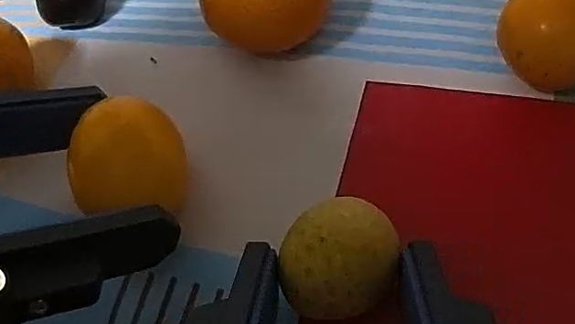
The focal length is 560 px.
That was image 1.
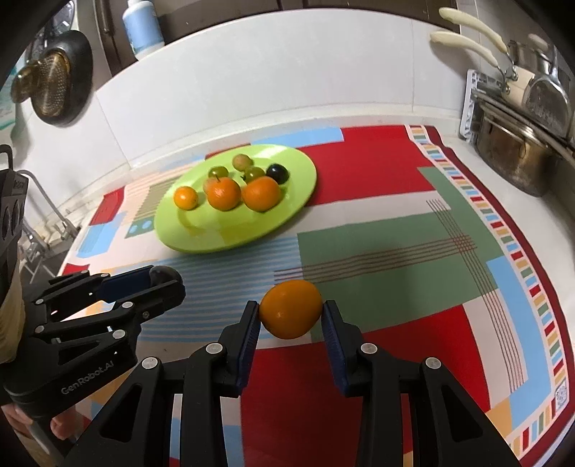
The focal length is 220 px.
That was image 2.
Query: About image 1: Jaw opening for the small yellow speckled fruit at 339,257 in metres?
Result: 0.025
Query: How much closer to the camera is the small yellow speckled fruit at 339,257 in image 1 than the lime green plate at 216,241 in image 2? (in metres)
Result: 0.097
